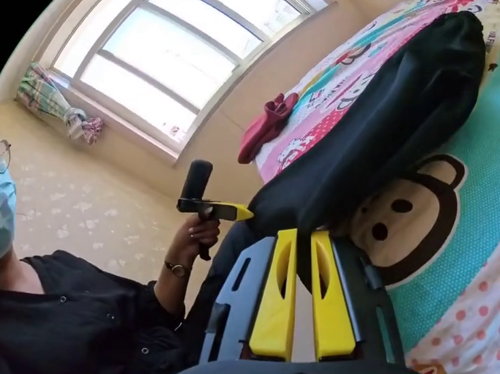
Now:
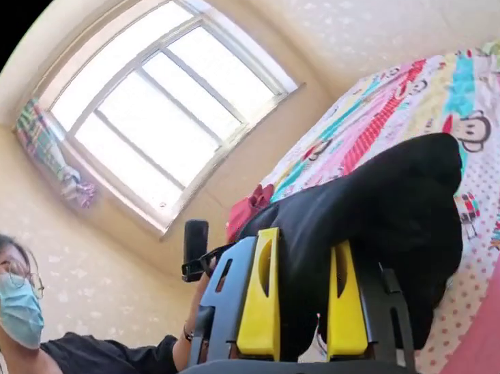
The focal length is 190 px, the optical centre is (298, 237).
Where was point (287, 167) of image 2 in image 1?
[315, 75]
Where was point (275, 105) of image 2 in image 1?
[301, 22]
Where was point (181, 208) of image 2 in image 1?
[195, 131]
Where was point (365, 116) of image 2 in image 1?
[410, 25]
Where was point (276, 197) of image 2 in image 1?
[300, 105]
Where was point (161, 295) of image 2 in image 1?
[171, 224]
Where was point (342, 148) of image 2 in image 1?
[384, 49]
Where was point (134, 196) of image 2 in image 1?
[144, 125]
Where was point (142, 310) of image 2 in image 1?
[149, 239]
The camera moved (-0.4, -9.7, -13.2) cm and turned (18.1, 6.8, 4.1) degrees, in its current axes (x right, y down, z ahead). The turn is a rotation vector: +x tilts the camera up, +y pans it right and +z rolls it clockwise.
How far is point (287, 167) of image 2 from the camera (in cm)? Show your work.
Match in image 1: (315, 75)
Lens distortion: too large to triangulate
Estimated depth ≈ 96.6 cm
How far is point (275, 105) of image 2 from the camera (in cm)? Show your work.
Match in image 1: (301, 22)
Lens distortion: too large to triangulate
Estimated depth ≈ 142.5 cm
